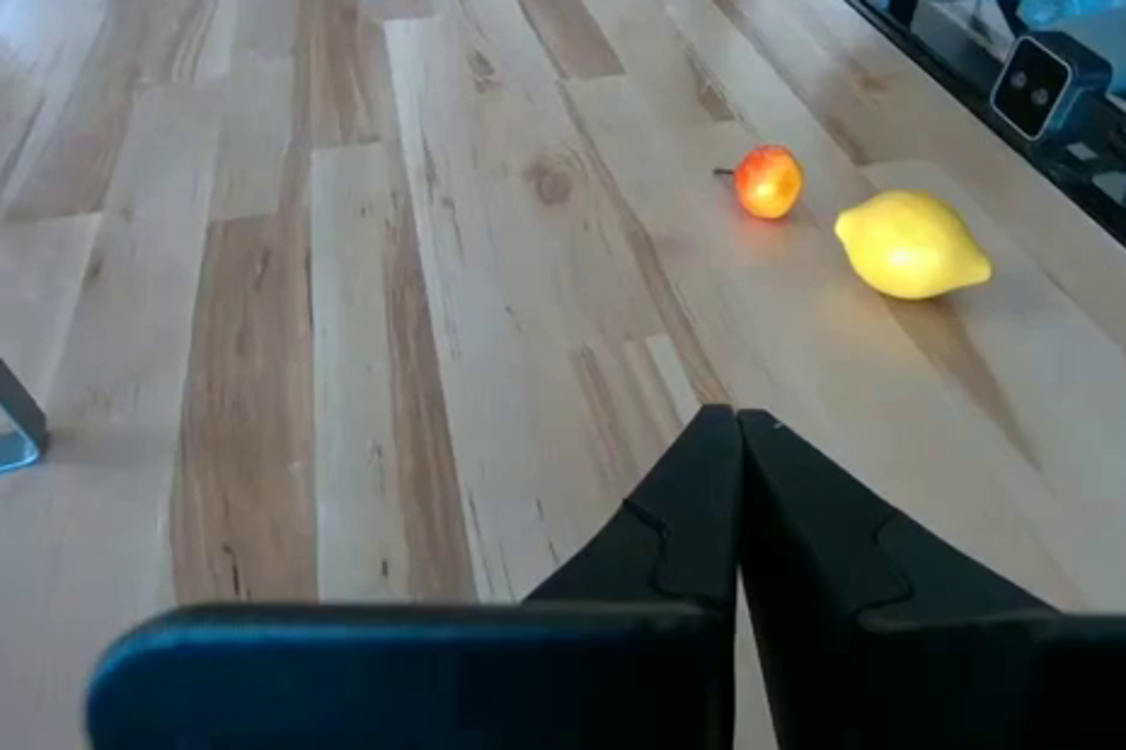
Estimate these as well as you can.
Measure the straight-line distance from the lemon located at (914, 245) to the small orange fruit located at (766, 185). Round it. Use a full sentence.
Between the lemon located at (914, 245) and the small orange fruit located at (766, 185), the distance is 3 inches.
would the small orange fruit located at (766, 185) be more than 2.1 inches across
no
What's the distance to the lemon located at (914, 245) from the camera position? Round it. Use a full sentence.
Relative to the camera, the lemon located at (914, 245) sits at a depth of 12 inches.
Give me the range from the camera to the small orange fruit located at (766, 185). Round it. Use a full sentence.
The depth at the small orange fruit located at (766, 185) is 14 inches.
